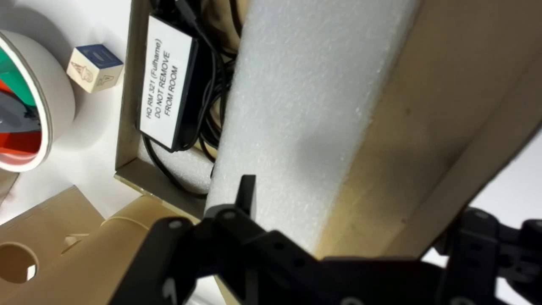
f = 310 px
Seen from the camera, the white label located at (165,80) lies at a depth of 24.5 centimetres.
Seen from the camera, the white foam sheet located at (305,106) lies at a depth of 19.2 centimetres.
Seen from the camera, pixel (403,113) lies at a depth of 16.3 centimetres.
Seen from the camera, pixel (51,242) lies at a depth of 35.4 centimetres.
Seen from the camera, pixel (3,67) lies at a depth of 27.8 centimetres.
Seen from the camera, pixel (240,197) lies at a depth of 13.3 centimetres.
